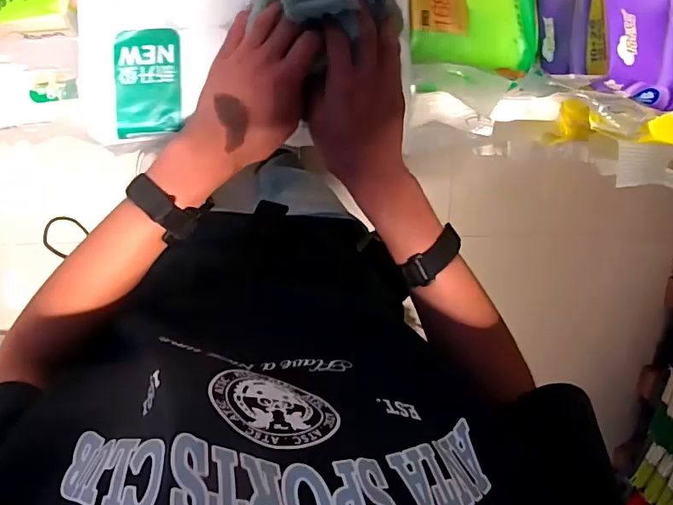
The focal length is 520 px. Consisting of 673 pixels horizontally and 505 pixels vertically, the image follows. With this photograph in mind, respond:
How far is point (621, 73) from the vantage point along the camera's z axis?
415mm

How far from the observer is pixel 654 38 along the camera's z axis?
40.8 cm

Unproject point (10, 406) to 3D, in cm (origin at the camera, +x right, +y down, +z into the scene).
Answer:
(-21.2, 10.4, 28.6)

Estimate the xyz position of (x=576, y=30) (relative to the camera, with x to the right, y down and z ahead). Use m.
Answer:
(0.250, -0.213, 0.445)

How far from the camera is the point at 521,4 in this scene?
50.7 cm

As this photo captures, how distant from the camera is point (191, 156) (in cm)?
39.2

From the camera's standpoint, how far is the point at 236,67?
409 mm

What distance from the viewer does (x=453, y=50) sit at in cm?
50.6

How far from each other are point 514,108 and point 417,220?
479 millimetres

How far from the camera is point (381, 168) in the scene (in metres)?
0.442

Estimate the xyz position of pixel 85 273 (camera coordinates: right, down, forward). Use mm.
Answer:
(-189, 16, 363)

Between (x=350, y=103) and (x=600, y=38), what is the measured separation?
0.253 metres

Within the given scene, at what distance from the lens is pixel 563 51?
0.479m

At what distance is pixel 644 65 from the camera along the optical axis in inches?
16.32
